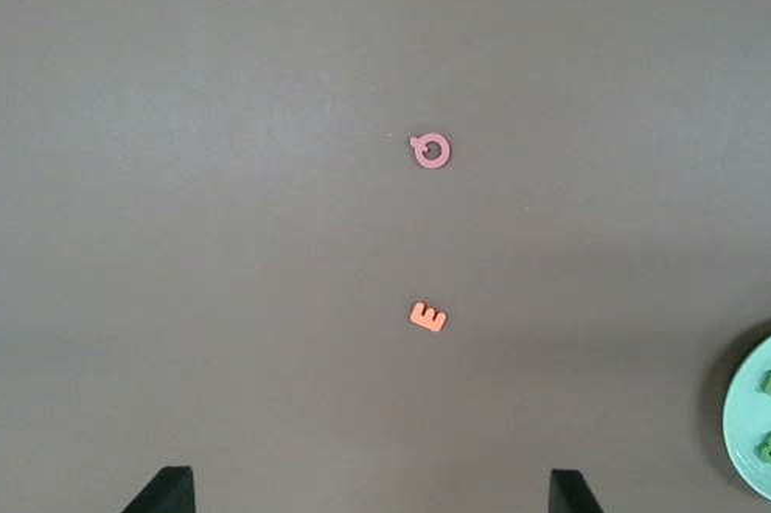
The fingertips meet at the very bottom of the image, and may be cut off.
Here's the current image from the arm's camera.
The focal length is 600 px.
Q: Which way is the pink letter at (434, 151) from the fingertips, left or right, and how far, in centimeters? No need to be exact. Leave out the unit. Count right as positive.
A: 3
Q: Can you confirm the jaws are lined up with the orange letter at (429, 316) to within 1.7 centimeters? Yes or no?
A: No.
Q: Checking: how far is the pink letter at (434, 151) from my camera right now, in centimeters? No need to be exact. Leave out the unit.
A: 57
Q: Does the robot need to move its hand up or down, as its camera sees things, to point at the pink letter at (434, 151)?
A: up
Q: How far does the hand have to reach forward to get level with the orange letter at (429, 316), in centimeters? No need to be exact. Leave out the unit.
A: 43
